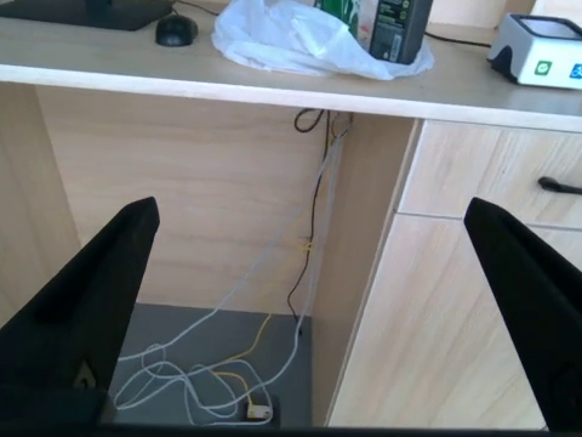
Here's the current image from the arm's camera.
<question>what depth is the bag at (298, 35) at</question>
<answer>41.2 cm, roughly.</answer>
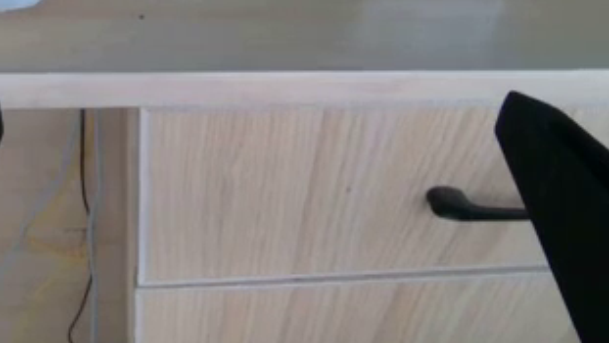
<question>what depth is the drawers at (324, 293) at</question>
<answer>42.5 cm, roughly.</answer>
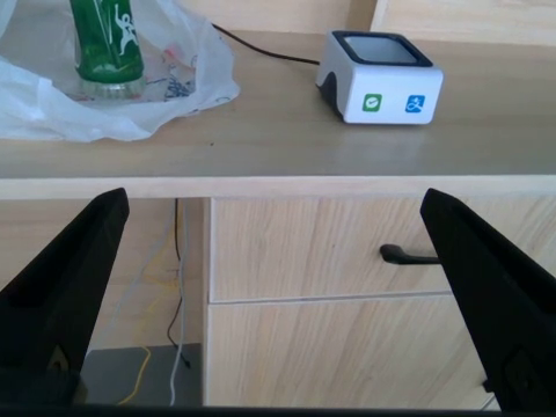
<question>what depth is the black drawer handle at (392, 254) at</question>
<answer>37.6 cm, roughly.</answer>
